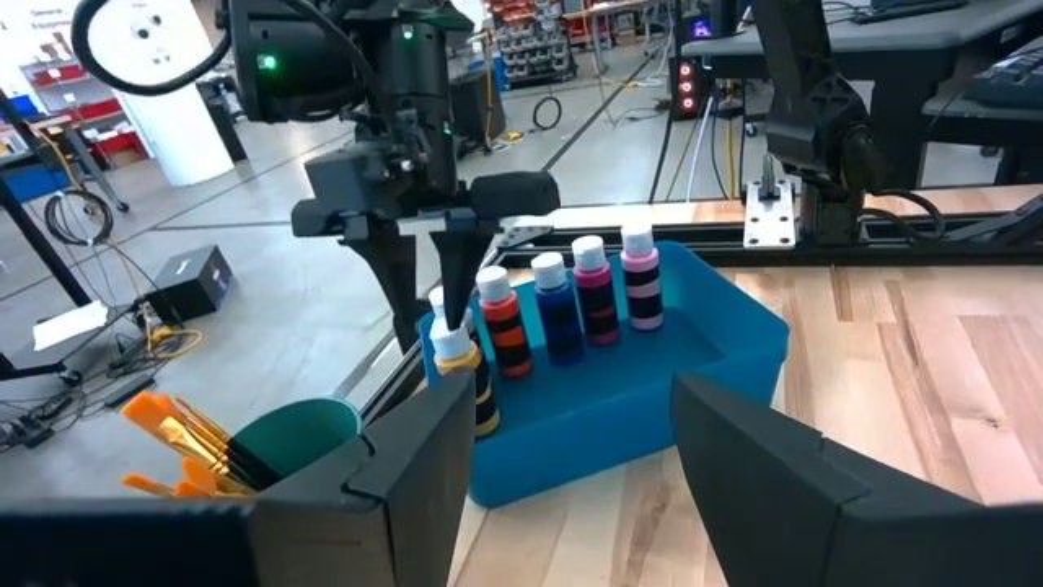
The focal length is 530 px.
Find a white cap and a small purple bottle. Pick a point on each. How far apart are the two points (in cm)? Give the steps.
White cap: pixel (548, 263), depth ≈ 44.2 cm
Small purple bottle: pixel (639, 258), depth ≈ 46.2 cm
Gap across the image ≈ 8.1 cm
Depth gap = 46.2 - 44.2 = 2.0 cm
Total distance = √(gap across the image² + depth gap²) = √(8.1² + 2.0²) = 8.3 cm
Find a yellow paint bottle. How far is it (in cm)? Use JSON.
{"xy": [458, 353], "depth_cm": 38.7}
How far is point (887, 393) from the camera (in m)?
0.378
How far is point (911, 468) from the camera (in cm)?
32.4
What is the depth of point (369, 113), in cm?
34.0
